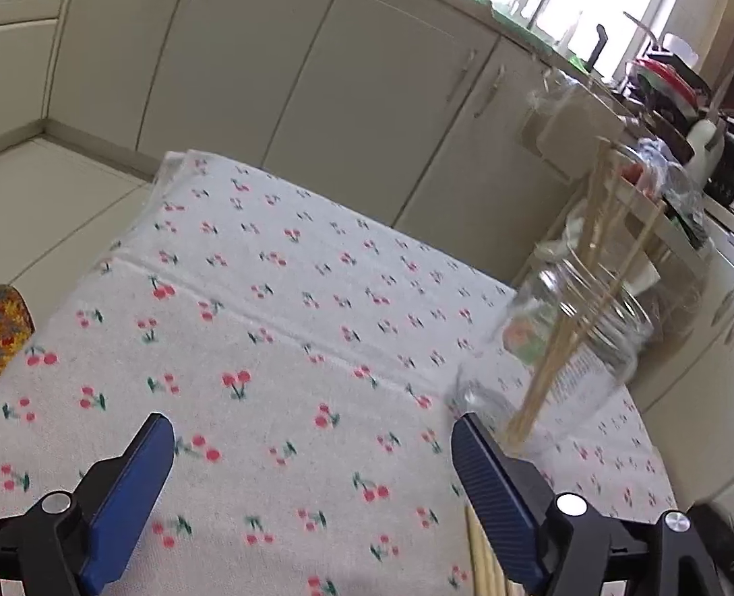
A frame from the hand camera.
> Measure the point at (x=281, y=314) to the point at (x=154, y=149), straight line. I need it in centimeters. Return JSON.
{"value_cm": 101.9}
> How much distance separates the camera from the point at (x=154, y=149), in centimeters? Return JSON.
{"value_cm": 99.4}
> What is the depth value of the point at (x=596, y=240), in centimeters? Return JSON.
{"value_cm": 20.7}
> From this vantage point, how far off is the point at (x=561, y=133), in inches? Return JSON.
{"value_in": 30.6}
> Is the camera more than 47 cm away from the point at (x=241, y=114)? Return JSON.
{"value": true}
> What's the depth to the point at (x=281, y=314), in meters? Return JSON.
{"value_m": 0.238}
